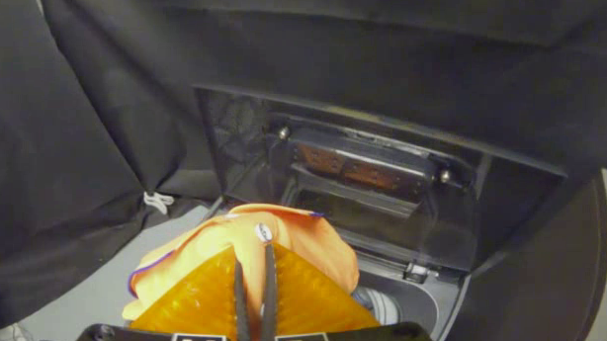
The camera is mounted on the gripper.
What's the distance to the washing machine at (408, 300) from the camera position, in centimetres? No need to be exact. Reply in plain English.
Along the camera's viewing axis, the washing machine at (408, 300) is 38cm out.
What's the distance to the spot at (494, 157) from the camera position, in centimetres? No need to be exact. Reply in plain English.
Along the camera's viewing axis, the spot at (494, 157) is 24cm out.
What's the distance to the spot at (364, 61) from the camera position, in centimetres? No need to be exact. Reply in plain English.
Along the camera's viewing axis, the spot at (364, 61) is 55cm out.
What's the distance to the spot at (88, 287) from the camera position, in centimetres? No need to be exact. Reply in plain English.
Along the camera's viewing axis, the spot at (88, 287) is 101cm out.
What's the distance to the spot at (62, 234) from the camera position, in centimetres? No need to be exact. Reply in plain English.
Along the camera's viewing axis, the spot at (62, 234) is 98cm out.
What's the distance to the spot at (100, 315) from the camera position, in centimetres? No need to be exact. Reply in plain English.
Along the camera's viewing axis, the spot at (100, 315) is 93cm out.
